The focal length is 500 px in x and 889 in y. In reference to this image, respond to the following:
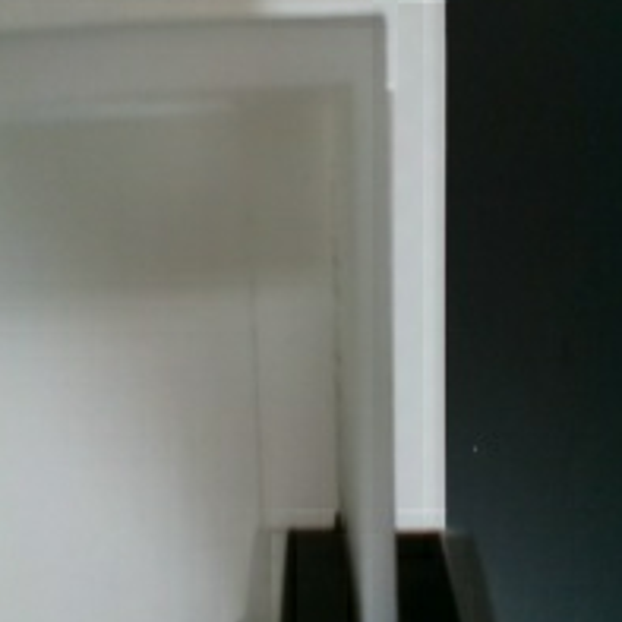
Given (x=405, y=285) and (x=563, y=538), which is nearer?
(x=405, y=285)

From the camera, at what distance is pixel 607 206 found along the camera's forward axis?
23.0cm

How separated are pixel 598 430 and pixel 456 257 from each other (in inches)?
3.64

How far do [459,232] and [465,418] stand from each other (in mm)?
47

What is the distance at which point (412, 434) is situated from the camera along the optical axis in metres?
0.177

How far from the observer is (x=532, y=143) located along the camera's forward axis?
0.217 metres

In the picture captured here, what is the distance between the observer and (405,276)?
0.167 m

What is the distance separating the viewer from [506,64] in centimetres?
21.1

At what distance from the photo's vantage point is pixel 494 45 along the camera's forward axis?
209mm

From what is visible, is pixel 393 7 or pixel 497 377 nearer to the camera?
pixel 393 7

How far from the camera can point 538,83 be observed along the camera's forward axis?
21.6cm

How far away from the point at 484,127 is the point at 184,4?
12.7 centimetres

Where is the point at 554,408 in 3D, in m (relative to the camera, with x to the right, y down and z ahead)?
(0.113, 0.026, 0.230)

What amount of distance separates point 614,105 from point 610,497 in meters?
0.106

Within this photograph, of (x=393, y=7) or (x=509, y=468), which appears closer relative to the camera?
(x=393, y=7)

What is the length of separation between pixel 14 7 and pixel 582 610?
27.2 centimetres

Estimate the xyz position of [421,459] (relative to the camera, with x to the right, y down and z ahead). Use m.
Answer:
(0.040, 0.030, 0.180)

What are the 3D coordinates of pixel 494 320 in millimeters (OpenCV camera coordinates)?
(81, 2, 219)

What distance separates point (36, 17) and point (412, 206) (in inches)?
4.65

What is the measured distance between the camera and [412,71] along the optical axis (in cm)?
17.1

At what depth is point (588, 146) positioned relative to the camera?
0.225 m
